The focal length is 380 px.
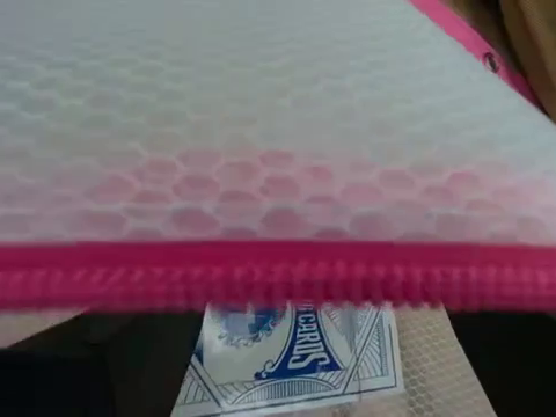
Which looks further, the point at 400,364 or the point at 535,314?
the point at 400,364

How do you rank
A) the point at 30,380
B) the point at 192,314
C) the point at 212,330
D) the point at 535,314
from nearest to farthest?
the point at 30,380 < the point at 535,314 < the point at 192,314 < the point at 212,330

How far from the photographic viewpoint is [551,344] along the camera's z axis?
0.215 ft

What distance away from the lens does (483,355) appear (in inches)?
3.35

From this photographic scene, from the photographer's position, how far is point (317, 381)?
0.481ft

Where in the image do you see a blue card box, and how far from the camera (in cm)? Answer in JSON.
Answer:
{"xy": [294, 352], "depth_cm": 14.6}

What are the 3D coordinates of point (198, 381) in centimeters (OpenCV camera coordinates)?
(-2.8, 6.1, 13.4)

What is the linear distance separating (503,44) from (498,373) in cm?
22.5

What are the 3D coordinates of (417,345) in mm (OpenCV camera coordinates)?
(62, 61, 164)

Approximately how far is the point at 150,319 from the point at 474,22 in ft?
0.82

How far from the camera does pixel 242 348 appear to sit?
0.14m

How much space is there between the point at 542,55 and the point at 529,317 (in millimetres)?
201

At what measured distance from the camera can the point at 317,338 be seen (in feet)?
0.49

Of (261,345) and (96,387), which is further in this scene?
(261,345)

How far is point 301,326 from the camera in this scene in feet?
0.49

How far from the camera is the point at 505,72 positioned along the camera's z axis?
0.727ft

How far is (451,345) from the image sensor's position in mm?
170

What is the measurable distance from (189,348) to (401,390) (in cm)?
10.7
